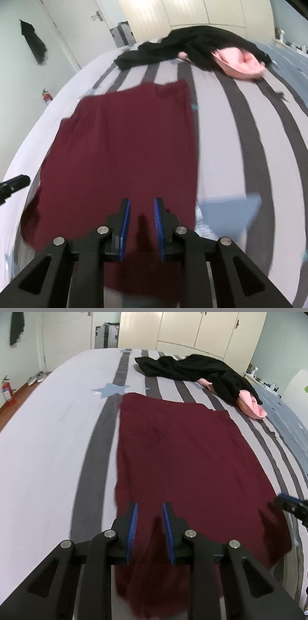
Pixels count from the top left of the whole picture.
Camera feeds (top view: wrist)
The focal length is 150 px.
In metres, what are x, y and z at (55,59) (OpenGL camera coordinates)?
(-1.438, 1.485, -1.500)

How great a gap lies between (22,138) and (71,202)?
1.772m

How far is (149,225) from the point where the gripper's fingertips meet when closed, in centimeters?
3.7

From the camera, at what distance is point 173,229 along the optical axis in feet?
0.261

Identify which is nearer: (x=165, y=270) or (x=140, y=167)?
(x=165, y=270)

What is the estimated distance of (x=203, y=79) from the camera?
31.3cm

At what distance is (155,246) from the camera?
130 mm

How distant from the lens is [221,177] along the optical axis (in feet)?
0.544

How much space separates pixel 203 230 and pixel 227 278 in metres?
0.101

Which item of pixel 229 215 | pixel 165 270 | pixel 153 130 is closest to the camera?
pixel 165 270

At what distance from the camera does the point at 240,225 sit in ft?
0.413

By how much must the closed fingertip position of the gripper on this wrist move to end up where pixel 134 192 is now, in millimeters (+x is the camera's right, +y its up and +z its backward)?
(-14, 0, -49)

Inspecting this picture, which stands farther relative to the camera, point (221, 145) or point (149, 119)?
point (149, 119)

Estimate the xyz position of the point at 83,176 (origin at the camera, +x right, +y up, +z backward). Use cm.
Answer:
(-10.6, -3.2, -20.2)

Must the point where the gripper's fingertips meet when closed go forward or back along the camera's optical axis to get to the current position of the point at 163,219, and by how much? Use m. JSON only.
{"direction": "back", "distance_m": 0.037}

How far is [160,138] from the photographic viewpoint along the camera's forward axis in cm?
21.6

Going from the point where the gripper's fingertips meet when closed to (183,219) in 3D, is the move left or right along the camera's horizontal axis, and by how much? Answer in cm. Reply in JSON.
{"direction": "right", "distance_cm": 4.3}

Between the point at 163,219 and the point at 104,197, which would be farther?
the point at 104,197

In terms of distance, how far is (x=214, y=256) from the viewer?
0.062m

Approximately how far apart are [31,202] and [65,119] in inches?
9.16

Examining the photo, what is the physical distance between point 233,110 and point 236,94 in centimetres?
6.1

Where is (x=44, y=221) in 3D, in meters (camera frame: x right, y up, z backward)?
(-0.171, -0.104, -0.165)

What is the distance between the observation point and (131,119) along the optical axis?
0.260 m

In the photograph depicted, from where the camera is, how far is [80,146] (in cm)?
24.6

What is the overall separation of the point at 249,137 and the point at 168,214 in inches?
6.98

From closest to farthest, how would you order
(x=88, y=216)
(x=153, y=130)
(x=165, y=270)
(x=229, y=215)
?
1. (x=165, y=270)
2. (x=229, y=215)
3. (x=88, y=216)
4. (x=153, y=130)

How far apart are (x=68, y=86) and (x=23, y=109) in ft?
4.193
